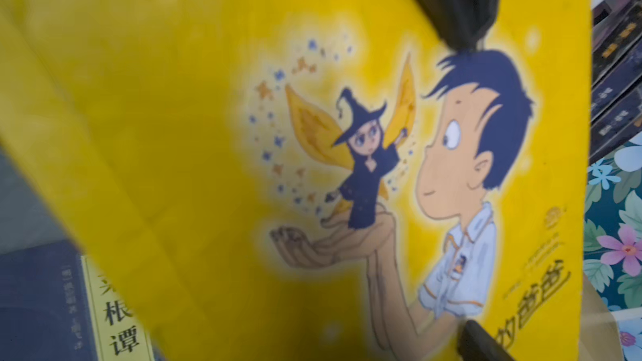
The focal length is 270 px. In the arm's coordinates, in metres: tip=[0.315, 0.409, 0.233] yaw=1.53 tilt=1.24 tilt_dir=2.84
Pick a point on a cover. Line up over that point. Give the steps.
Cover: at (238, 157)
Where the gripper would land: (345, 335)
Error right in the picture: about -0.059 m
Error up in the picture: about 0.014 m
Picture right, in the arm's axes = (cos(yaw), sin(yaw)) = (cos(1.53), sin(1.53)) = (0.041, 0.999)
Picture up, in the arm's axes = (-sin(yaw), cos(yaw)) = (-0.999, 0.041)
Move = error right * picture right + error up * picture up = -0.059 * (0.041, 0.999) + 0.014 * (-0.999, 0.041) = (-0.016, -0.058) m
Target = tip + move = (0.315, 0.409) + (-0.016, -0.058) = (0.299, 0.351) m
Length of the move = sqrt((-0.016)^2 + (-0.058)^2) = 0.060 m
Lined up before moving (within 0.02 m)? 0.060 >= 0.02, so no
